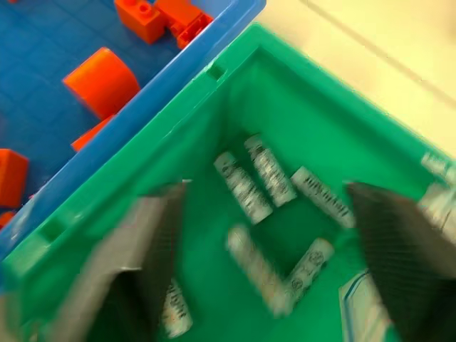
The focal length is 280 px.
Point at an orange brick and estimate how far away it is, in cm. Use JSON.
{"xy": [13, 164], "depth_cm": 17.9}
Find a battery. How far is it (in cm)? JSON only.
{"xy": [279, 187], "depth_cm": 18.1}
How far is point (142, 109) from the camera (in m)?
0.13
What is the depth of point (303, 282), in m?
0.17
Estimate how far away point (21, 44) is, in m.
0.23
